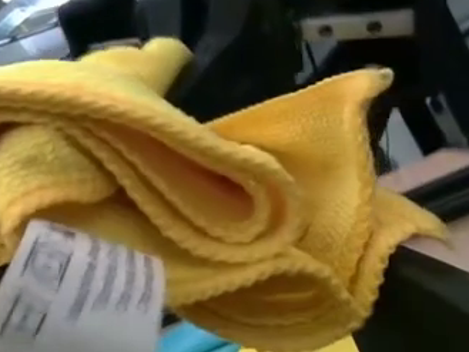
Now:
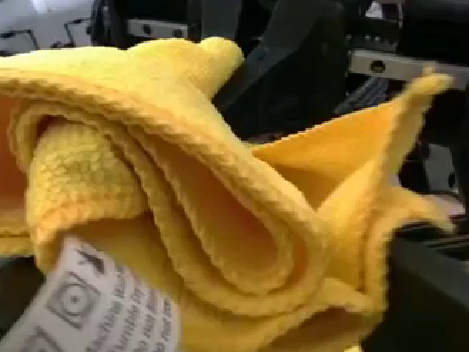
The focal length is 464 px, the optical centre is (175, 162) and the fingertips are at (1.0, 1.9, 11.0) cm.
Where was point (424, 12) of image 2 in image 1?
out of view
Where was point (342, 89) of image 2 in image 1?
[297, 60]
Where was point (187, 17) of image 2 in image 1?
[136, 29]
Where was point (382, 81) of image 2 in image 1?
[336, 45]
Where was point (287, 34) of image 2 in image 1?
[226, 22]
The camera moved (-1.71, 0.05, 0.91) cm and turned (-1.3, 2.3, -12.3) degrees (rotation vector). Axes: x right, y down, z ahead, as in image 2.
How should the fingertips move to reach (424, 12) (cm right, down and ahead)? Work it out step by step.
In image 1: out of view, so can't triangulate
Depth by eye ≈ 18.7 cm
Right of the camera = (x − centre x) × depth / focal length = (424 − 175) × 18.7 / 464 = 10.0 cm
Down from the camera = (y − centre y) × depth / focal length = (12 − 162) × 18.7 / 464 = -6.0 cm
Offset = (right, down, depth) − fingertips = (10.0, -6.0, 18.7) − (1.0, 1.9, 11.0) = (9.0, -7.9, 7.7) cm
Would closing now pinch that exact spot? no
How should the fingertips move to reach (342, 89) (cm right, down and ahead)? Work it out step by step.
In image 1: (297, 60)
Lens distortion: small
With the camera's turn undone = (297, 60) rotated by (1.3, -2.3, 12.3) degrees = (298, 76)
Parallax in x = 298 − 342 = -44 px
Pixels from centre = 298 − 175 = 123 px
Depth = (focal length × move right − pixels from centre × move ahead) / parallax = (464 × (-1.71) − 123 × 0.91) / (-44) = (-793.44 − 111.93) / (-44) = -905.37 / (-44) = 20.6 cm
Right of the camera = (x − centre x) × depth / focal length = (342 − 175) × 20.6 / 464 = 7.4 cm
Down from the camera = (y − centre y) × depth / focal length = (89 − 162) × 20.6 / 464 = -3.2 cm
Offset = (right, down, depth) − fingertips = (7.4, -3.2, 20.6) − (1.0, 1.9, 11.0) = (6.4, -5.1, 9.6) cm
Would closing now pinch that exact spot? no
